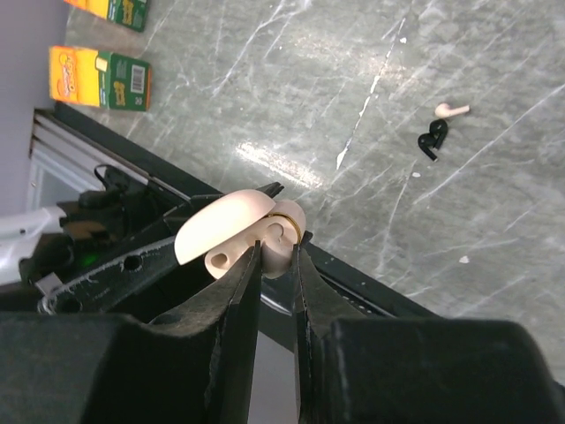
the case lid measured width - 1.7 cm.
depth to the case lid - 13.8 cm.
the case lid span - 4.7 cm.
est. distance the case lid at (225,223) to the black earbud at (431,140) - 29.5 cm.
